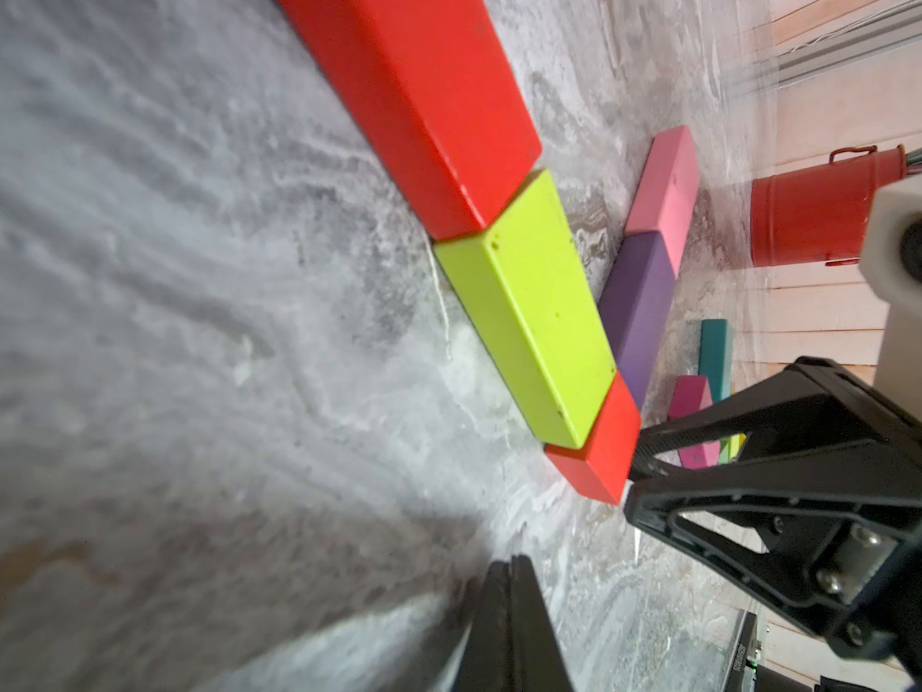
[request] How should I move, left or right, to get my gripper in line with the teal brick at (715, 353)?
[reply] right
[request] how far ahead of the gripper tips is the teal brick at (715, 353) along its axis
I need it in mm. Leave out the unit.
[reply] 159
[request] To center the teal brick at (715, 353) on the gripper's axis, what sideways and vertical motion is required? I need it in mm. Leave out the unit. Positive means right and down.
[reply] (132, 24)
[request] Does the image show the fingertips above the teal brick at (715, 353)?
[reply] no
